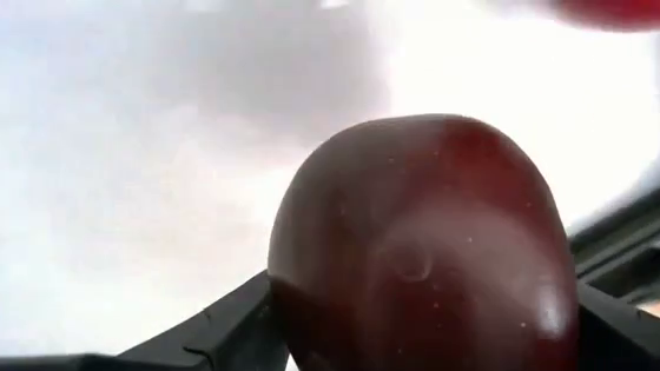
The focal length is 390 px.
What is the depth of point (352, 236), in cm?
6.9
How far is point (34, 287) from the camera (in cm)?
17.2
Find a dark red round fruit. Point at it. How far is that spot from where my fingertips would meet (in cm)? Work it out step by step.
Where the fingertips would meet: pixel (410, 280), depth ≈ 10.9 cm
Dark red round fruit: pixel (421, 271), depth ≈ 6.4 cm
Forward = object depth − fingertip depth = 6.4 − 10.9 = -4.5 cm
Right of the fingertips ≈ -0.2 cm
Down from the fingertips ≈ -0.9 cm
Distance = √(forward² + right² + down²) = √((-4.5)² + (-0.2)² + (-0.9)²) = 4.6 cm
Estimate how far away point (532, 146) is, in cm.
19.5
